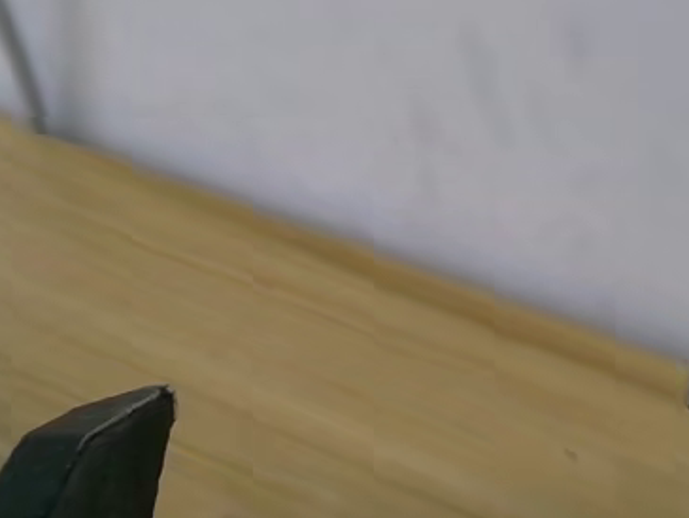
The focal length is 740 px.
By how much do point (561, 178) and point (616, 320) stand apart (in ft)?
0.159

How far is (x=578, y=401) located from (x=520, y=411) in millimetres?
15

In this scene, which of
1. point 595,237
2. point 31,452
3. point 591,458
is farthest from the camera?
point 595,237

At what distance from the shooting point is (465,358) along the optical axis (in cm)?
18.6

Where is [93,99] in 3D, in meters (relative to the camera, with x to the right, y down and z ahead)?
(-0.087, -0.055, 0.265)

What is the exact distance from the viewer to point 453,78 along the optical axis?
0.191m

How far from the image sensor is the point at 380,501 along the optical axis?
0.155m

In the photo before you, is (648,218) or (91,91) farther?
(91,91)

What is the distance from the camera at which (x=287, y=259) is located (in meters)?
0.211

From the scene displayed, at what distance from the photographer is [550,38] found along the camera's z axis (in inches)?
6.76

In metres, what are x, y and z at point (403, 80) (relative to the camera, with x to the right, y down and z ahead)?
(0.016, -0.047, 0.199)

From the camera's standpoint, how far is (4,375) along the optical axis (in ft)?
0.584

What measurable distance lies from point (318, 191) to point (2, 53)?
0.423 ft

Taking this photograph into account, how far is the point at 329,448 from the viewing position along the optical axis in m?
0.165

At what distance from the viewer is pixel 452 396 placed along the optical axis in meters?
0.177

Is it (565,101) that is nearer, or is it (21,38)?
(565,101)

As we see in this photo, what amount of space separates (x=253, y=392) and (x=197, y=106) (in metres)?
0.107

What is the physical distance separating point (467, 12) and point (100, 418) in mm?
138

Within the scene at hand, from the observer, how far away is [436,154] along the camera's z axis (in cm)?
20.8

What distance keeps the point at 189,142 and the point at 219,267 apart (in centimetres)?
6.4

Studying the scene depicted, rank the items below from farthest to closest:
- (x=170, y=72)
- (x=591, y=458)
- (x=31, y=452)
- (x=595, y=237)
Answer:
(x=170, y=72) → (x=595, y=237) → (x=591, y=458) → (x=31, y=452)

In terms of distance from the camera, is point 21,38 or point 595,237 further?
point 21,38

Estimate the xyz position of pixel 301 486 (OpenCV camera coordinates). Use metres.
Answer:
(-0.009, 0.050, 0.158)
